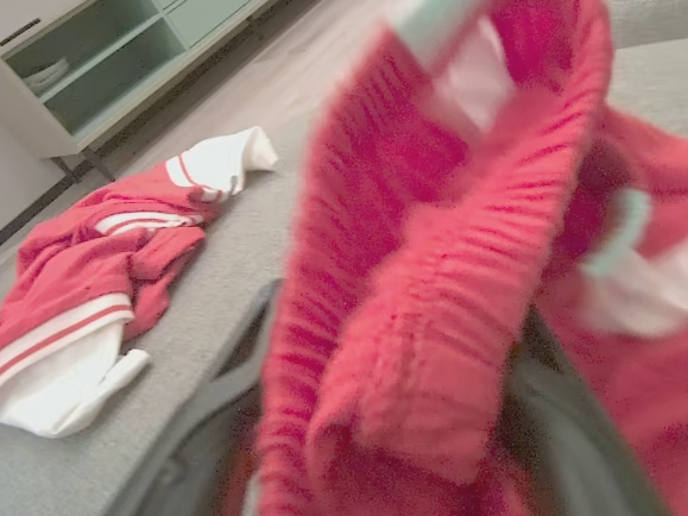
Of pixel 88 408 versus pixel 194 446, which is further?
pixel 88 408

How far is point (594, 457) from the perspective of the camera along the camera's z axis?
68mm

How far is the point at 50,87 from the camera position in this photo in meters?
1.960

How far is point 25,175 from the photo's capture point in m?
2.154

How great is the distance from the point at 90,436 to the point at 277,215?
145 mm

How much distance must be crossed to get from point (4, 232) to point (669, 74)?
7.573 ft

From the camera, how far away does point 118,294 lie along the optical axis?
12.27 inches

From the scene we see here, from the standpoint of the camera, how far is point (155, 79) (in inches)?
81.45

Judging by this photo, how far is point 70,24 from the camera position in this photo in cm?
203.7

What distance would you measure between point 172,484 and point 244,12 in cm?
242.4

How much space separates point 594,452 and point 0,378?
315 millimetres

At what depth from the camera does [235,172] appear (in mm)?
393

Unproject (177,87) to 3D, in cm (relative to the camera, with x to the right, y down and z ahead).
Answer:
(-69.6, -71.7, 249.5)

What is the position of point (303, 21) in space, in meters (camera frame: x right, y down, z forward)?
(-0.163, -0.960, 2.380)

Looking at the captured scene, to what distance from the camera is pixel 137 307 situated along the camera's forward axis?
1.028ft

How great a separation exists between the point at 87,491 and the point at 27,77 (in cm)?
200.1

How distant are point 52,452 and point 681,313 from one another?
27.1 cm

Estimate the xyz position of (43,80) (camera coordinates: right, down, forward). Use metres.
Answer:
(-0.974, -0.577, 1.944)

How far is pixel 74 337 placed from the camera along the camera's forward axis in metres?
0.303

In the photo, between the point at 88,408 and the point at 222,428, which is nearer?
the point at 222,428
